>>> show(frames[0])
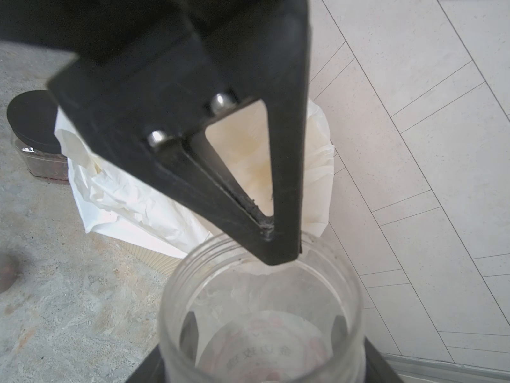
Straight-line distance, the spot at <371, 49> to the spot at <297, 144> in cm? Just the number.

47.7

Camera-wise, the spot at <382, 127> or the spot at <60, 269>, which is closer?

spot at <60, 269>

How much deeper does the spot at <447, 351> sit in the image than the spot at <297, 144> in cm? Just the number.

41.0

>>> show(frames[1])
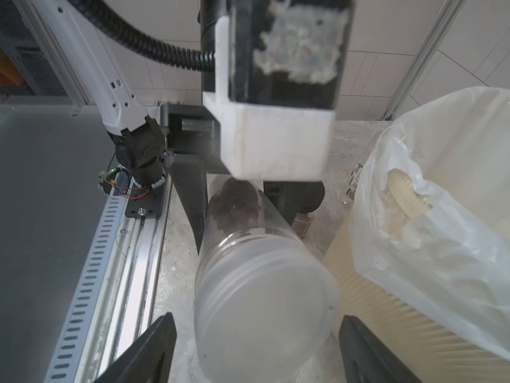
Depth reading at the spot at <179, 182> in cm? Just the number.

14.0

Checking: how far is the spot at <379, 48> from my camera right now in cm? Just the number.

64.8

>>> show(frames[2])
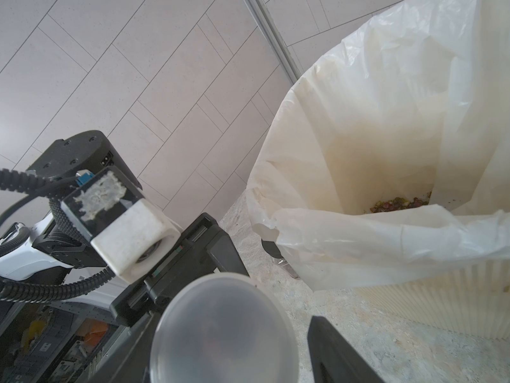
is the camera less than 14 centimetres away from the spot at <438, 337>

no

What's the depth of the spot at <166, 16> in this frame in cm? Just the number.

59.5

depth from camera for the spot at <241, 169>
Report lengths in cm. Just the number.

84.0

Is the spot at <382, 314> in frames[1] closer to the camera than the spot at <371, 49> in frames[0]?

yes

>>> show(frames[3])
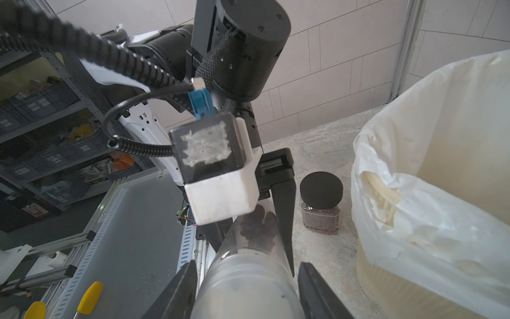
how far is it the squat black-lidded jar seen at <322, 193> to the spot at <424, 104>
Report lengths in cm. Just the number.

21.0

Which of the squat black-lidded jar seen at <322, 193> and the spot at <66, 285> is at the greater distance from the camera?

spot at <66, 285>

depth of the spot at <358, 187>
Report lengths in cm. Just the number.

17.8

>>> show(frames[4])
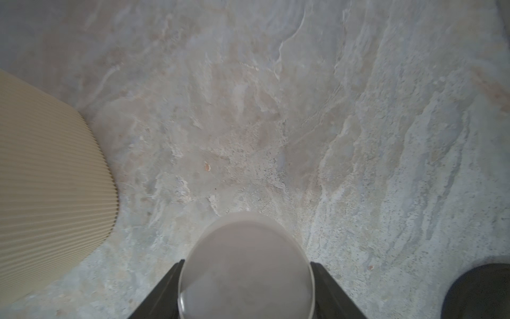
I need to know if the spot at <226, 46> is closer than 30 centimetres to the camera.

yes

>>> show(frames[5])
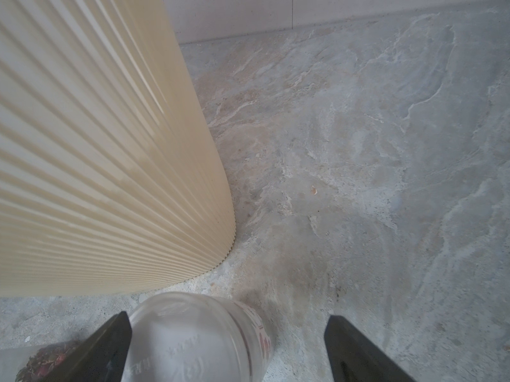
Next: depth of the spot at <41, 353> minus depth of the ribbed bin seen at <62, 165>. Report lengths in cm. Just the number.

13.9

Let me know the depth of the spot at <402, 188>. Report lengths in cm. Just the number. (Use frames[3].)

12.7

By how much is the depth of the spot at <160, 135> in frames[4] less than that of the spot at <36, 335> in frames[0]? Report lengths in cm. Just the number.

7.1

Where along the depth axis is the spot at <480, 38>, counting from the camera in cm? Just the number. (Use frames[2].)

22.4

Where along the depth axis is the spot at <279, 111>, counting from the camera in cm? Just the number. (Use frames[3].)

73.4

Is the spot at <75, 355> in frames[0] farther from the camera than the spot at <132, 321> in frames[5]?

yes

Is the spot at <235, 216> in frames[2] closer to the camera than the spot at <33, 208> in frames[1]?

no

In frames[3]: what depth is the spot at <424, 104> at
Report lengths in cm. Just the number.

20.6

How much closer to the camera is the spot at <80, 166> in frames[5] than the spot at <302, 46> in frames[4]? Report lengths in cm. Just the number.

14.6

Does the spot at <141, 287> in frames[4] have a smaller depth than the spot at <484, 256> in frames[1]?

no

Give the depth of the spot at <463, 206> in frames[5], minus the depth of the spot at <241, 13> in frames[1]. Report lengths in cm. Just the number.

20.9

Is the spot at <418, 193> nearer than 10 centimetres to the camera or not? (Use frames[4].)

no

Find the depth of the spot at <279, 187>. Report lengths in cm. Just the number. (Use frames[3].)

16.3

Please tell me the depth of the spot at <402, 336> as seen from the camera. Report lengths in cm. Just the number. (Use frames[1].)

20.2

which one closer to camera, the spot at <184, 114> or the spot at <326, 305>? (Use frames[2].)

spot at <326, 305>

